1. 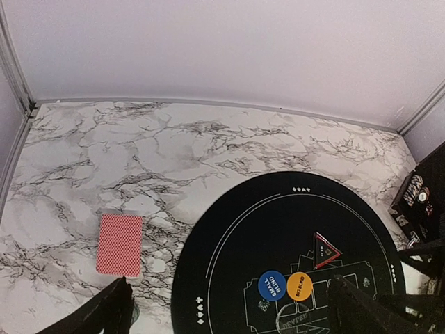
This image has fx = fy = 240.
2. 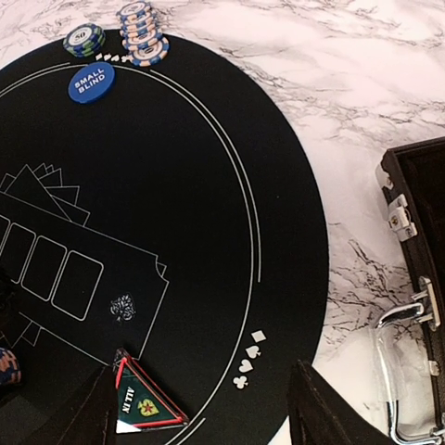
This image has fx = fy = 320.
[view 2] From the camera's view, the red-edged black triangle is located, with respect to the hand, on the left.
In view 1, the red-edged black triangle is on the right.
